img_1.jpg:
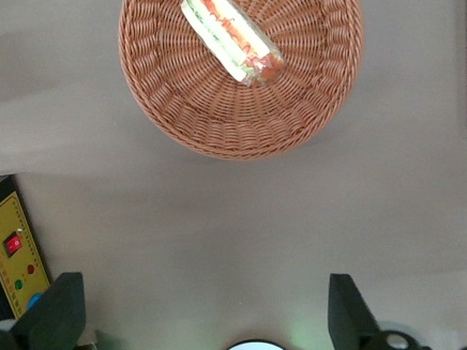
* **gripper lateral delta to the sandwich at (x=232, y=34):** Right 0.6 cm
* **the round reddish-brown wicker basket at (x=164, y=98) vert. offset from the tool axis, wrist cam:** Up 5.0 cm
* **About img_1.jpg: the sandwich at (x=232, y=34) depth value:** 44.6 cm
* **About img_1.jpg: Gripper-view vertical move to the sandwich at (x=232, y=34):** Up
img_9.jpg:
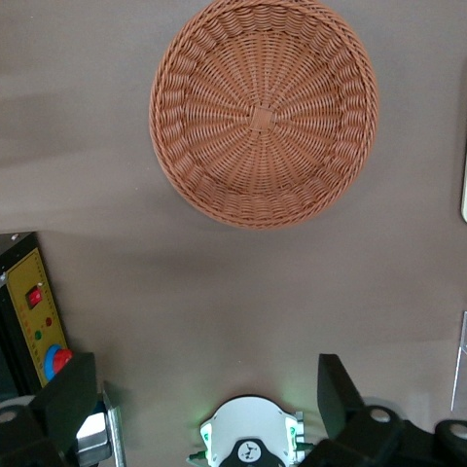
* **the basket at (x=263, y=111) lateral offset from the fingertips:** Right 4.9 cm
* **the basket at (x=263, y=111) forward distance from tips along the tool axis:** 38.7 cm
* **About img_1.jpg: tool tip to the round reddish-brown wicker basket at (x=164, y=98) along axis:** 39.6 cm
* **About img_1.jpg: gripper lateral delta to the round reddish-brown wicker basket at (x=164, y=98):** Left 8.6 cm
